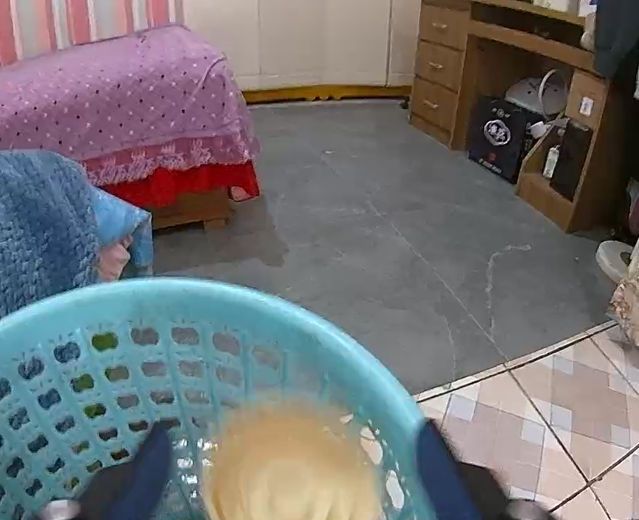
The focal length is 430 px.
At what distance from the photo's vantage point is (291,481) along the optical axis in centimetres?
10.1

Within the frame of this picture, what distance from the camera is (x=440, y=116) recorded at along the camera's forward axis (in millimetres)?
1919

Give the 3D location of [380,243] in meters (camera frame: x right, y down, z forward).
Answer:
(0.169, -0.046, 1.193)

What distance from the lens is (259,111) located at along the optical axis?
7.429 feet

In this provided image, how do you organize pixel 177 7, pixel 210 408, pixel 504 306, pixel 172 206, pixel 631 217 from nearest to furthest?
pixel 210 408 < pixel 504 306 < pixel 172 206 < pixel 631 217 < pixel 177 7

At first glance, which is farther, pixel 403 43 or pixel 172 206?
pixel 403 43

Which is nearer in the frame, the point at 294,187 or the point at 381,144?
the point at 294,187

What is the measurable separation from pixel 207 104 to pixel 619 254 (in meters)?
1.306

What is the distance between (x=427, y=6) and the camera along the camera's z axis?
5.804 ft

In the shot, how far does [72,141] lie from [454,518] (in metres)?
1.052

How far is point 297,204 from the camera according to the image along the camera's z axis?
1356 mm

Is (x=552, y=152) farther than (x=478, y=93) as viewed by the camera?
No

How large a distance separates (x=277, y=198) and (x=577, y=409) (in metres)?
1.050

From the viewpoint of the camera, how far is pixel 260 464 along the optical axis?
0.103m

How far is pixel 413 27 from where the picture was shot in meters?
2.386

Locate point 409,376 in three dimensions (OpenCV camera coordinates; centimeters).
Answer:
(17.8, 22.2, 80.5)

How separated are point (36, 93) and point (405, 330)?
3.360ft

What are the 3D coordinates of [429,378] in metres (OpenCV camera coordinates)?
(0.217, 0.226, 0.801)

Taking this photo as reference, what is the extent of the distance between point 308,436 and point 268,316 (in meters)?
0.091

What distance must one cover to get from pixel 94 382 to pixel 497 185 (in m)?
1.656

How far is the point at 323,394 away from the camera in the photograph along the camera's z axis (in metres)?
0.190

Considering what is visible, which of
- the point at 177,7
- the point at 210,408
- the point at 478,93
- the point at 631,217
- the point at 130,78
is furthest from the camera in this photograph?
the point at 177,7

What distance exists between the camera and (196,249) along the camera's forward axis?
1.130 meters
